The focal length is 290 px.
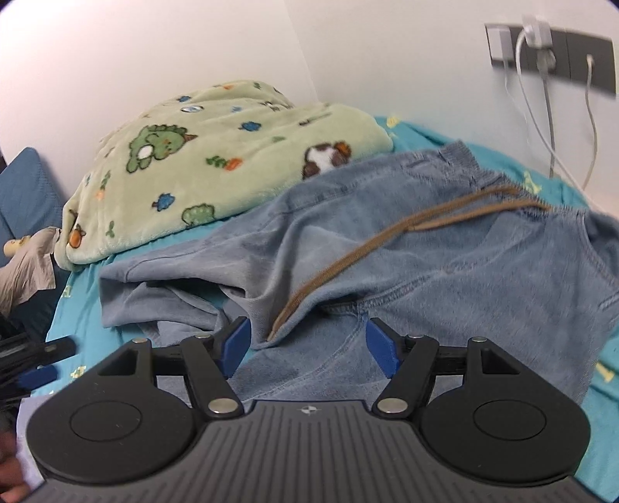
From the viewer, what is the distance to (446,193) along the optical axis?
1.015 feet

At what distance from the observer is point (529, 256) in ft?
0.629

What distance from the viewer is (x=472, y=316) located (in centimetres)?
19.0

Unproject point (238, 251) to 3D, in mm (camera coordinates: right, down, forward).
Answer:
(-82, -1, 321)

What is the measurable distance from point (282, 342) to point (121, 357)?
0.211 metres

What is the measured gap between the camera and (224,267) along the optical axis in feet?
0.954

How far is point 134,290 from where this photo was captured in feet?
1.017

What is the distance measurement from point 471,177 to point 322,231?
0.679ft

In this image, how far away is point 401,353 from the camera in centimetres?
9.0

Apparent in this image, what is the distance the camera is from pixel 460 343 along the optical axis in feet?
0.609

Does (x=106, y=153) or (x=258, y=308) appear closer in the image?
(x=258, y=308)

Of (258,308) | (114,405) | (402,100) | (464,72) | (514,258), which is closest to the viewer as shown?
(114,405)

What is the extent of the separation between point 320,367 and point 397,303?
85 millimetres

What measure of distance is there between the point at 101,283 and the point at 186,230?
0.216m

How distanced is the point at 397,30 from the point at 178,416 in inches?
29.63

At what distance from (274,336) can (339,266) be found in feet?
0.305

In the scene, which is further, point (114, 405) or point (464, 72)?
point (464, 72)

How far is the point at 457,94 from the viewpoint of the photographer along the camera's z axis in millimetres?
475

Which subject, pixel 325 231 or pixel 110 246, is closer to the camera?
pixel 325 231

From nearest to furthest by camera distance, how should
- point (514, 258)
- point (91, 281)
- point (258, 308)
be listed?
point (514, 258)
point (258, 308)
point (91, 281)

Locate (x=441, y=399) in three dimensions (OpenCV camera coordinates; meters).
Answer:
(0.030, 0.034, 0.055)

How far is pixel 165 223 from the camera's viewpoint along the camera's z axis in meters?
0.519

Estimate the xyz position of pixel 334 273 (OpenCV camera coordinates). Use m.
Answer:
(0.024, 0.021, 0.282)
